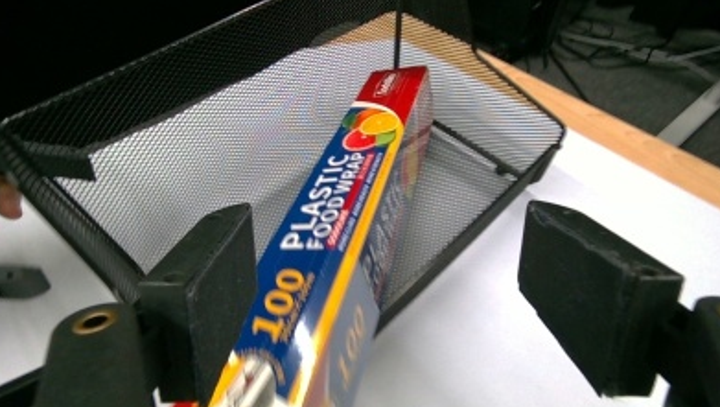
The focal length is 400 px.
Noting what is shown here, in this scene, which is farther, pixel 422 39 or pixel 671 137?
pixel 671 137

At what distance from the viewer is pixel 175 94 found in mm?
254

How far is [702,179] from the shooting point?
390 millimetres

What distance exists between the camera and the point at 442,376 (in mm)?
270

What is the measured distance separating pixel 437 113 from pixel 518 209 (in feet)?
0.39

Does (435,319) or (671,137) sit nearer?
(435,319)

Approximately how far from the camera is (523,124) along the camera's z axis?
328mm

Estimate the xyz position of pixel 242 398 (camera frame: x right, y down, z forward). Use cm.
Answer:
(-4.4, 7.4, 15.1)

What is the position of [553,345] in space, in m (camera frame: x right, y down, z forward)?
(0.136, 0.100, 0.283)

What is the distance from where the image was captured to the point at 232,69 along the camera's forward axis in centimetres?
27.1

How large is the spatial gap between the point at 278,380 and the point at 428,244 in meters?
0.20

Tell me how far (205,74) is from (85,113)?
7.4 cm

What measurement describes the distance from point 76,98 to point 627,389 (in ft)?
0.87

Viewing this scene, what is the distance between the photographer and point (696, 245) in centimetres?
33.4

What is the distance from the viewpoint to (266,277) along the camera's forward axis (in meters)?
0.19

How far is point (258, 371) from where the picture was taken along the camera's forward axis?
15.7 centimetres

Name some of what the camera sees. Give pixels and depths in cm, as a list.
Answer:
- box [334,255]: 19.6 cm

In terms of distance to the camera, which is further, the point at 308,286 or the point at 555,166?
the point at 555,166
